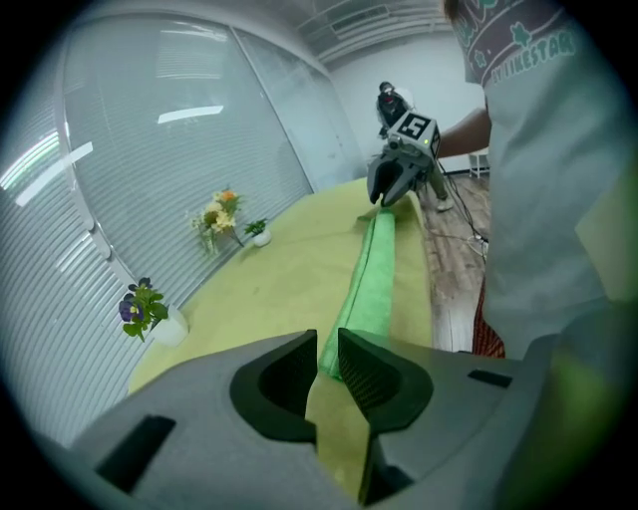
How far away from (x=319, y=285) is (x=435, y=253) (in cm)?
133.8

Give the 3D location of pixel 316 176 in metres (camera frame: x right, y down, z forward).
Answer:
(-0.053, -0.619, 1.109)

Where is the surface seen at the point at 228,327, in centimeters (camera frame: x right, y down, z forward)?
(-16.1, 12.4, 21.7)

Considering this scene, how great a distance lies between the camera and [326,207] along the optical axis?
524 millimetres

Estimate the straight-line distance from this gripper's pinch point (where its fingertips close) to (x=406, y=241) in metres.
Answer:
0.179

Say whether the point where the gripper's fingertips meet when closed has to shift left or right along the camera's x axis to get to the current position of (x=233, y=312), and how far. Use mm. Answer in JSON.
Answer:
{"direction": "left", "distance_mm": 175}

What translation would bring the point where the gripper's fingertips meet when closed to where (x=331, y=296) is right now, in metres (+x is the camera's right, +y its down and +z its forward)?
(0.003, 0.002, 0.085)

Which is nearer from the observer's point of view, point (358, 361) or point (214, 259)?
point (358, 361)

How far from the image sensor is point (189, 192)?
0.401 m

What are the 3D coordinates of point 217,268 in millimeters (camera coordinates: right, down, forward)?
(-387, 50, 486)

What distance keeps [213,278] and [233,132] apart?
656 mm

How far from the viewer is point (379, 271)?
6.54 inches

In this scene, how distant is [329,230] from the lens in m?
0.360

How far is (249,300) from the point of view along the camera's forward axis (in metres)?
0.258

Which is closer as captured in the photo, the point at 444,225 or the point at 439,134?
the point at 439,134

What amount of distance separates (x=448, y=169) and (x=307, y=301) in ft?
11.946

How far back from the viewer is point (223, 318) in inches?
9.52

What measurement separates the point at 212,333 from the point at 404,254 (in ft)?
1.138

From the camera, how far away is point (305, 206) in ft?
2.185

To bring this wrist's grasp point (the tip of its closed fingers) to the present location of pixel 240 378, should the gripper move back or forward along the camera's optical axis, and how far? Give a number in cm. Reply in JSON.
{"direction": "back", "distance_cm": 6.3}

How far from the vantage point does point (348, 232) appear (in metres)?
0.315

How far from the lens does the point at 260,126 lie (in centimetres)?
65.0

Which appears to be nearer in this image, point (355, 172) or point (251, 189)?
point (251, 189)

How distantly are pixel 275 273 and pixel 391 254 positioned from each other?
0.722 feet

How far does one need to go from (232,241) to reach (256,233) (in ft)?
0.588

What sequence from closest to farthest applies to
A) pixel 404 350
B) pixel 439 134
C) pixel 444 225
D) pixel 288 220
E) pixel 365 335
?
pixel 404 350 < pixel 365 335 < pixel 439 134 < pixel 288 220 < pixel 444 225

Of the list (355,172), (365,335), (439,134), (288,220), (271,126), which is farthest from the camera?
(355,172)
